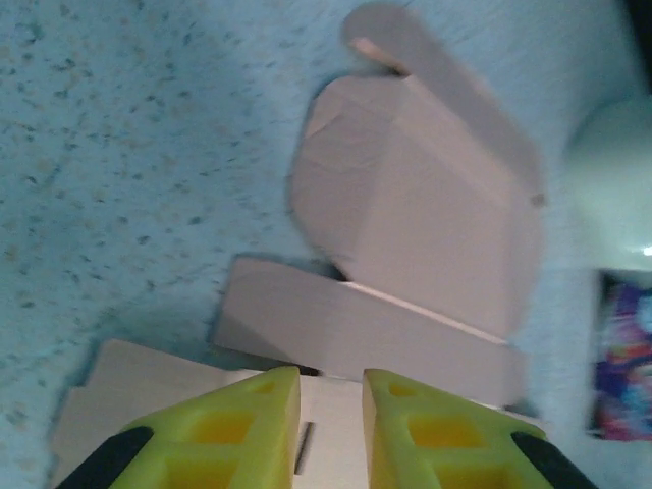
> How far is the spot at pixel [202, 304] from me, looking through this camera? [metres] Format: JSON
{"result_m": 0.142}
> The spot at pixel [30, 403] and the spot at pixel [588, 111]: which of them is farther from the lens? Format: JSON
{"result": "spot at pixel [588, 111]"}
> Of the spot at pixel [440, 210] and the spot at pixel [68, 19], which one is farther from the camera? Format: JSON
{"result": "spot at pixel [440, 210]"}
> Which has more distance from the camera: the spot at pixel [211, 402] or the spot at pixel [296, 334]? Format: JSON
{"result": "spot at pixel [296, 334]"}
